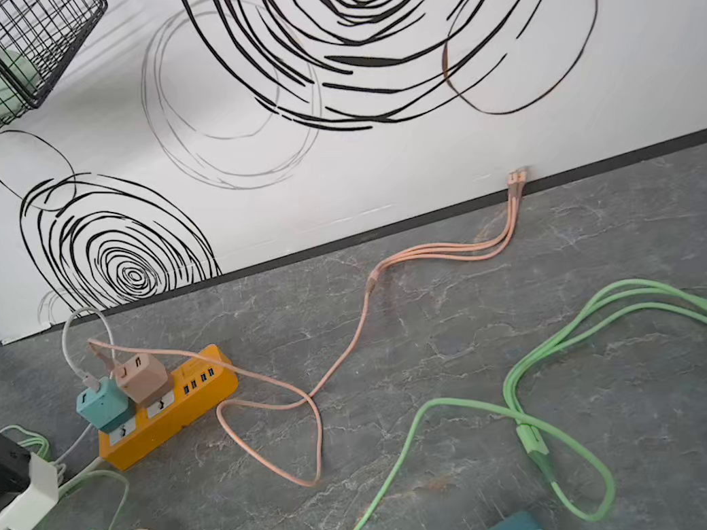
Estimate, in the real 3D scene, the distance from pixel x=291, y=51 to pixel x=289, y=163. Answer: They're about 114 mm apart.
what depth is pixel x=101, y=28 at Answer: About 450 mm from the camera.
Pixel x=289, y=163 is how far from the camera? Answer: It's 538 mm away.
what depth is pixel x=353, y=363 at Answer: Estimated at 433 mm.
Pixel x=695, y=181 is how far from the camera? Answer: Maybe 438 mm.
